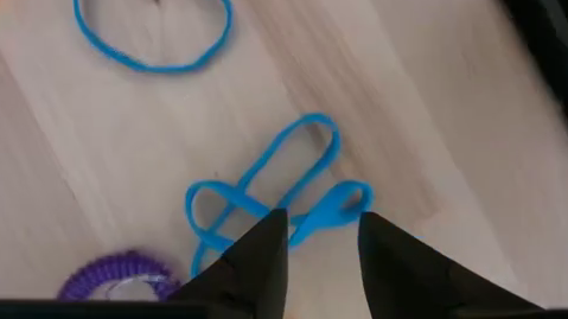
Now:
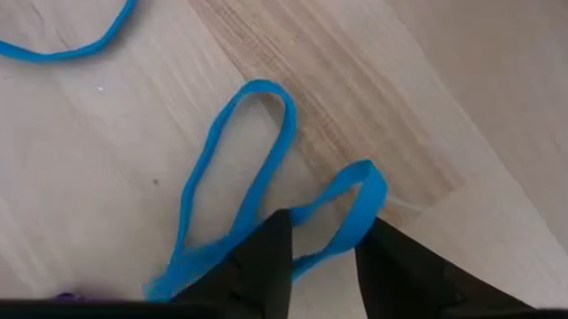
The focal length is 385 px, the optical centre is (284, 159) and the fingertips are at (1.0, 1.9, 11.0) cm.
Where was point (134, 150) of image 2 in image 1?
[204, 149]
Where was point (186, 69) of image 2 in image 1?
[255, 95]
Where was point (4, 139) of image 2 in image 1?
[104, 126]
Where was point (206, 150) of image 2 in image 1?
[261, 158]
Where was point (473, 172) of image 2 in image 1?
[452, 202]
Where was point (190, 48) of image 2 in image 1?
[260, 80]
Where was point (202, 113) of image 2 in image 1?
[262, 130]
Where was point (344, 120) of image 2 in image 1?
[365, 152]
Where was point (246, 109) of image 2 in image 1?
[297, 133]
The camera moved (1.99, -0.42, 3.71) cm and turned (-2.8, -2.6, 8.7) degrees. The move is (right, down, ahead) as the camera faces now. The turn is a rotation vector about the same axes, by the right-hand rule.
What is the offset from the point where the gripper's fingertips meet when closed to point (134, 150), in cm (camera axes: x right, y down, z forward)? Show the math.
In image 1: (204, 149)
Lens distortion: small
Without the rotation = (204, 149) rotated by (2.8, 2.6, -8.7) degrees = (220, 141)
Parallax in x = 220 - 134 = 86 px
Pixels from centre = 220 - 284 = -64 px
Depth = (focal length × move right - pixels from centre × move ahead) / parallax = (385 × 1.99 - (-64) × 3.71) / 86 = (766.15 - (-237.44)) / 86 = 1003.59 / 86 = 11.7 cm
Right of the camera = (x - centre x) × depth / focal length = (134 - 284) × 11.7 / 385 = -4.6 cm
Down from the camera = (y - centre y) × depth / focal length = (150 - 159) × 11.7 / 385 = -0.3 cm
Offset = (right, down, depth) - fingertips = (-4.6, -0.3, 11.7) - (1.0, 1.9, 11.0) = (-5.6, -2.2, 0.7) cm
Would the fingertips close on that exact spot? no
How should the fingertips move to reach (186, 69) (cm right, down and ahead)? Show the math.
In image 1: (255, 95)
Lens distortion: small
Without the rotation = (255, 95) rotated by (2.8, 2.6, -8.7) degrees = (261, 80)
Parallax in x = 261 - 186 = 75 px
Pixels from centre = 261 - 284 = -23 px
Depth = (focal length × move right - pixels from centre × move ahead) / parallax = (385 × 1.99 - (-23) × 3.71) / 75 = (766.15 - (-85.33)) / 75 = 851.48 / 75 = 11.4 cm
Right of the camera = (x - centre x) × depth / focal length = (186 - 284) × 11.4 / 385 = -2.9 cm
Down from the camera = (y - centre y) × depth / focal length = (69 - 159) × 11.4 / 385 = -2.7 cm
Offset = (right, down, depth) - fingertips = (-2.9, -2.7, 11.4) - (1.0, 1.9, 11.0) = (-3.9, -4.6, 0.4) cm
Would the fingertips close on that exact spot? no
